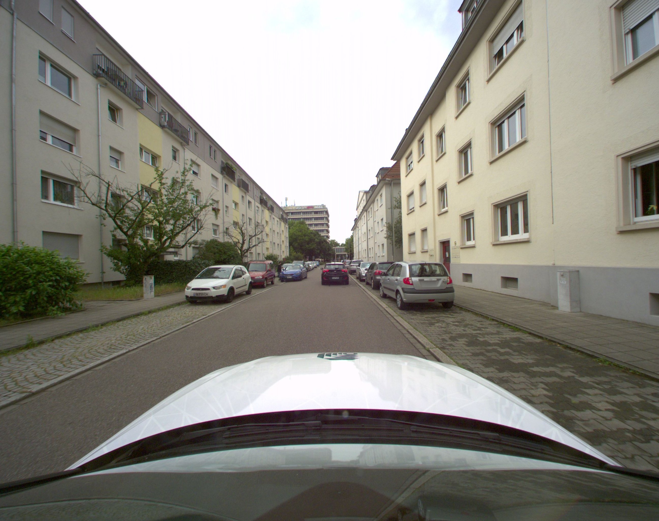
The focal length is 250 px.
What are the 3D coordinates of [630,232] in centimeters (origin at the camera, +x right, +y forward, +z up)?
(586, 488, 52)

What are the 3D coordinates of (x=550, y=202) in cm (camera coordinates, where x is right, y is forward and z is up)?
(594, 676, 153)

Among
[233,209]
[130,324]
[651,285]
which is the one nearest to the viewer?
[651,285]

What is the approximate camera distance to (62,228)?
1206cm

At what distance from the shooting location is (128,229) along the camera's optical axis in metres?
13.4

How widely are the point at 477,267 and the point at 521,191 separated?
3.49 metres

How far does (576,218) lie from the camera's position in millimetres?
5946

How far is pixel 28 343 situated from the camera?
16.3 ft

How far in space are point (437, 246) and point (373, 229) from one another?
2241cm

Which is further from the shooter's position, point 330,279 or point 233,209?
point 233,209

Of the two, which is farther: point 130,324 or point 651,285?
point 130,324

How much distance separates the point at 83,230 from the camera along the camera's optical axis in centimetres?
1315

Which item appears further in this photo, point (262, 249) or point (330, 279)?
point (262, 249)

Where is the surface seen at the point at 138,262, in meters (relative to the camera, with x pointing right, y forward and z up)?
(-10.55, 13.30, -0.16)

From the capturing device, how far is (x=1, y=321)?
6.26 metres

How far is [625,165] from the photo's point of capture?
199 inches

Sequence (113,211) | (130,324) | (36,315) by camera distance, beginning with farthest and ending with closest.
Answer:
(113,211)
(36,315)
(130,324)

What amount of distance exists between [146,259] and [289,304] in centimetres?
1014

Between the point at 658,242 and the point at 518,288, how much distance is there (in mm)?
3821

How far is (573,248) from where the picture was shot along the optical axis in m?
6.04

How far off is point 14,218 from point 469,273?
19605mm

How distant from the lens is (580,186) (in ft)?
19.1

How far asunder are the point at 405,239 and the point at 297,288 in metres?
10.7
